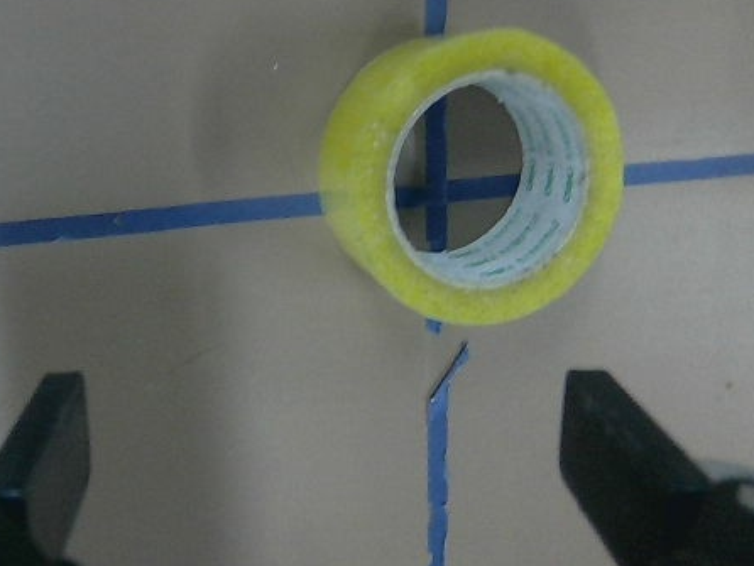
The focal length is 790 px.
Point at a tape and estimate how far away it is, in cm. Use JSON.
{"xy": [553, 228], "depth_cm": 31.8}
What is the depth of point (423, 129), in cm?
34.1
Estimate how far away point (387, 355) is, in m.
0.36
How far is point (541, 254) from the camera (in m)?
0.31
